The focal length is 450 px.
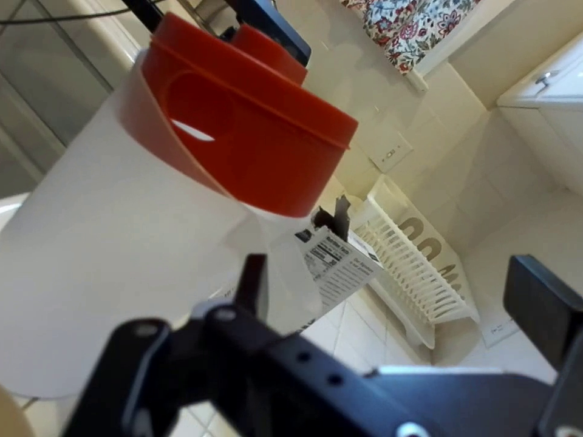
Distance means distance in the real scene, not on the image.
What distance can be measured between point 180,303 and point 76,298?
5.3 centimetres

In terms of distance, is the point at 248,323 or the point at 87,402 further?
the point at 248,323

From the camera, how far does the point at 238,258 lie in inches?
9.32

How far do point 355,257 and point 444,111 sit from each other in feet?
3.269

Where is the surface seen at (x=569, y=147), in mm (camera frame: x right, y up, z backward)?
(543, 138, -853)

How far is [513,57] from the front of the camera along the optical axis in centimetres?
120.3

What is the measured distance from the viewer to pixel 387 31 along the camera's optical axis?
3.959 ft

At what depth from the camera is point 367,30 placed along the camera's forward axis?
1230 mm

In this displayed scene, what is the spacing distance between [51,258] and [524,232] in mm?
1110

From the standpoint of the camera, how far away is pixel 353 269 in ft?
1.455

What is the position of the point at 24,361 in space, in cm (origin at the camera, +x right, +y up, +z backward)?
(-15.7, -8.4, -26.8)

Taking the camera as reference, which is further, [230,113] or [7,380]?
[7,380]

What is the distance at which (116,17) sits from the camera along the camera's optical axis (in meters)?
0.776

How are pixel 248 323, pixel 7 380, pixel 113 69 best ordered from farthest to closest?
pixel 113 69
pixel 7 380
pixel 248 323

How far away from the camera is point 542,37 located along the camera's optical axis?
3.837ft

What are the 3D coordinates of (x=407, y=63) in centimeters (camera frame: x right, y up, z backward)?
(32.0, 42.9, -122.2)

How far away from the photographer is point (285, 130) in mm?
207

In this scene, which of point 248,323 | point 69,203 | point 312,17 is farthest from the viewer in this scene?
point 312,17

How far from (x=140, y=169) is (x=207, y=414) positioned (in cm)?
25.4

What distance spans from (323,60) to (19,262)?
47.09 inches

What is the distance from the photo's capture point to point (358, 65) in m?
1.297

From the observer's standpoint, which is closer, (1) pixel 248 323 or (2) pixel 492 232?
(1) pixel 248 323

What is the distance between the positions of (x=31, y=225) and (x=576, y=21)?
1.352 m
